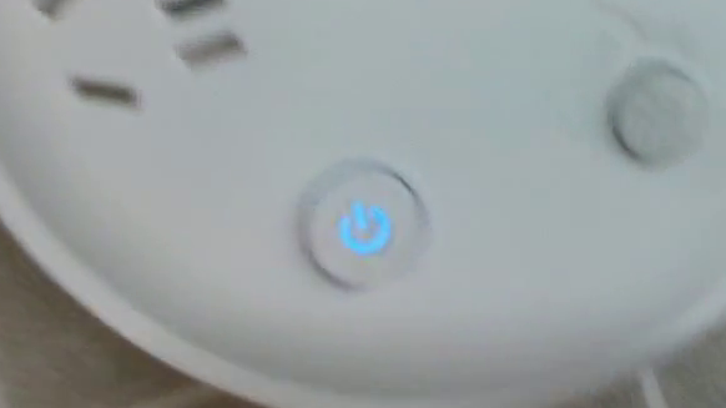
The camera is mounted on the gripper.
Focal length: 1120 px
> Quick check: width of the plain grey button near x=655, y=112? Use m. Return JSON.
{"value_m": 0.014}
> Could you estimate how far the power button near x=363, y=228 is from the camera? Use m. Return JSON.
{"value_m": 0.154}
> dist the plain grey button near x=655, y=112 to the power button near x=363, y=228? Use m. Return JSON.
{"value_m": 0.044}
